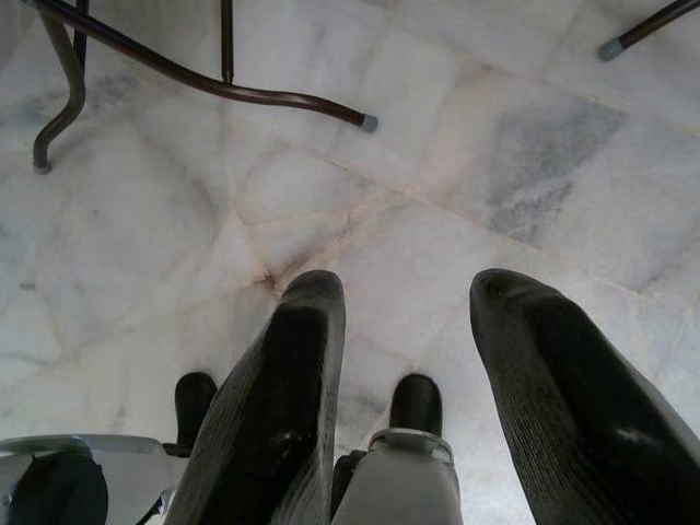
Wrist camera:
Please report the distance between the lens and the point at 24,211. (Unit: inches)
33.7in
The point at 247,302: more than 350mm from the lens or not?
Yep
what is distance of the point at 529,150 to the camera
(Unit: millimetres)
689mm
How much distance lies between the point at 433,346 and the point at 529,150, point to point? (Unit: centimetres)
33.7cm
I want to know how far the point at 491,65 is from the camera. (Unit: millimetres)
728mm
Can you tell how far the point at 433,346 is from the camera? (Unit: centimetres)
65.5cm
